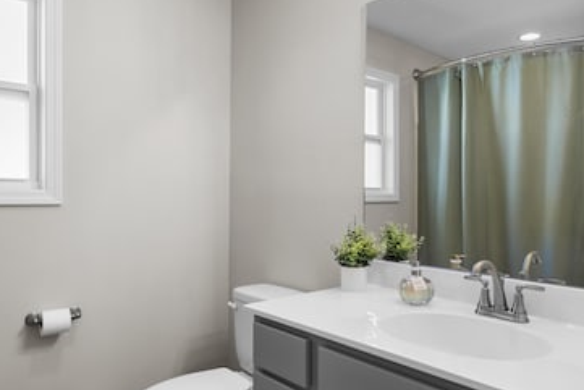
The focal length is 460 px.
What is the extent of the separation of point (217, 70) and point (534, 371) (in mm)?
2285

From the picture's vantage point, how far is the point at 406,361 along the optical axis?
1.05 m

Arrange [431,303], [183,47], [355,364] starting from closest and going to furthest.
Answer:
[355,364] → [431,303] → [183,47]

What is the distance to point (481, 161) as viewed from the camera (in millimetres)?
1578

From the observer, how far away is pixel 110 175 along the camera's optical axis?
92.3 inches

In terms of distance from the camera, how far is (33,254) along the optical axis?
2.14 meters

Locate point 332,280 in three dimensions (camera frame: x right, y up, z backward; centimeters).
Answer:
(19, -39, -207)

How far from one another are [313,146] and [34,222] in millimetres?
1284

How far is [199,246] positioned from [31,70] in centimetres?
116

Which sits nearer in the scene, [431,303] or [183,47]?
[431,303]

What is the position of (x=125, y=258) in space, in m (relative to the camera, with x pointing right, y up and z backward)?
(-0.82, -0.32, -2.39)

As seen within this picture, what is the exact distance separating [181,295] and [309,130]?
1157mm

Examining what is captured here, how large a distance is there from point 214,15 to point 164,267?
4.76 ft

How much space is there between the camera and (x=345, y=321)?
1.39m

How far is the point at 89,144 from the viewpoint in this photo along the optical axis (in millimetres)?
2282

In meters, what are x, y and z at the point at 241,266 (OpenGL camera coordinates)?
(-0.27, -0.41, -2.64)

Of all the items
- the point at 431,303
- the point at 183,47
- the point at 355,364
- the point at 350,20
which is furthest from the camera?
the point at 183,47

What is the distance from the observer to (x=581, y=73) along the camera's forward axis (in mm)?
1306

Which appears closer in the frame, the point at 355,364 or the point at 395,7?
the point at 355,364

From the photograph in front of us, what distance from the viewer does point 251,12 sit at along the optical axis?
2.61 meters

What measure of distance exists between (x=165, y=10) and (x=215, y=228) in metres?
1.20

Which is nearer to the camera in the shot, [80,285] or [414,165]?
[414,165]

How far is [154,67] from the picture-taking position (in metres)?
2.48
